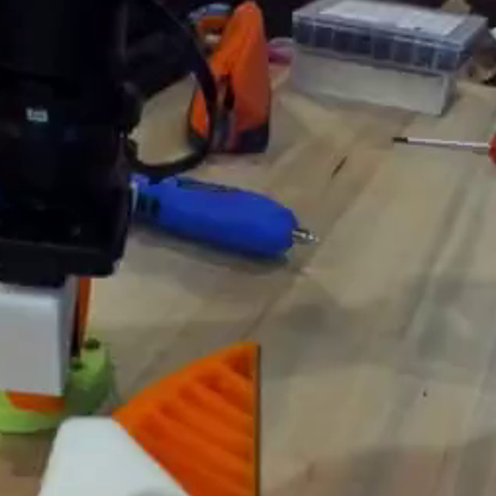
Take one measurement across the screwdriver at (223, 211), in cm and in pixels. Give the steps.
Actual size ≈ 4.6 cm
Edges: (215, 247), (230, 186)
Size in the image = sqrt((230 - 215)^2 + (247 - 186)^2) = 63 px
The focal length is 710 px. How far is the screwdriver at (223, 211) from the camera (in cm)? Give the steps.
Depth = focal length * actual size / size in the image = 710 * 4.6 / 63 = 51.8 cm
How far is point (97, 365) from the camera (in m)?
0.403
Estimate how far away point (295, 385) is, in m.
0.432
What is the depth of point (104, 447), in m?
0.146
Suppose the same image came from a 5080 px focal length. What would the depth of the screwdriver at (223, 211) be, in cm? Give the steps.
Depth = focal length * actual size / size in the image = 5080 * 4.6 / 63 = 370.9 cm
